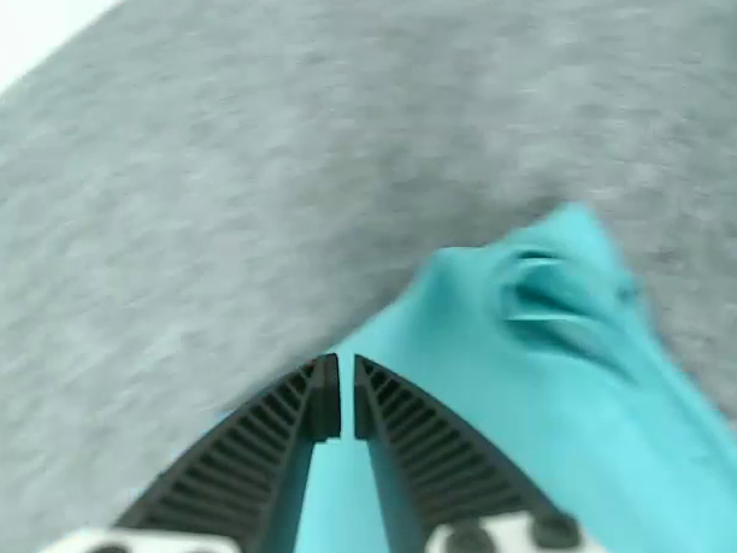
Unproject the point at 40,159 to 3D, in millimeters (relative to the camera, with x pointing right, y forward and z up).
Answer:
(-117, 194, 42)

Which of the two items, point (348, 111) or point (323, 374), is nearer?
point (323, 374)

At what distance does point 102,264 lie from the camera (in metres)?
0.196

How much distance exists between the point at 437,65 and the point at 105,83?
0.383 ft

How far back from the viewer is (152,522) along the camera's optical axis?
7.9 cm

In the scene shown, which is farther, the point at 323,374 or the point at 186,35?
the point at 186,35

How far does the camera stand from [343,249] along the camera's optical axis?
0.625 ft

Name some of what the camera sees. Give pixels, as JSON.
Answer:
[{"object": "folded teal shirt", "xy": [566, 384]}]

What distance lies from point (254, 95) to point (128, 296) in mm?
84

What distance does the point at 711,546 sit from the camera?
0.582ft

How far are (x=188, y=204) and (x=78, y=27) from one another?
2.96 inches

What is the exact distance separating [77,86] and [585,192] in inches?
7.10

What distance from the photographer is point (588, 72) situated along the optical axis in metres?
0.185

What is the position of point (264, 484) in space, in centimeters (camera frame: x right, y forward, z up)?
(-1.7, 8.9, -3.4)

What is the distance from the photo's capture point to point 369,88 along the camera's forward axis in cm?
18.9

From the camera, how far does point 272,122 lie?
191mm

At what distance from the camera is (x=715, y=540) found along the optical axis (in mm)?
178
